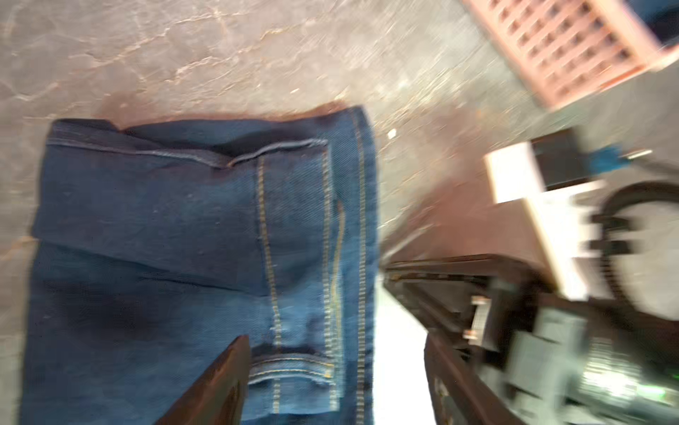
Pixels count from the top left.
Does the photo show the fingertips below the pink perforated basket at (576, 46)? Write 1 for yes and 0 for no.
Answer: 1
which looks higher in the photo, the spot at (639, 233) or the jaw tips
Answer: the spot at (639, 233)
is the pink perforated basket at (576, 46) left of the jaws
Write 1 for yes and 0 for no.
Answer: 0
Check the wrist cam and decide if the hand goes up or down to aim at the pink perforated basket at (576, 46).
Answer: up
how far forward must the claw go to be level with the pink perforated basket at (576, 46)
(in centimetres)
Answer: 17.5
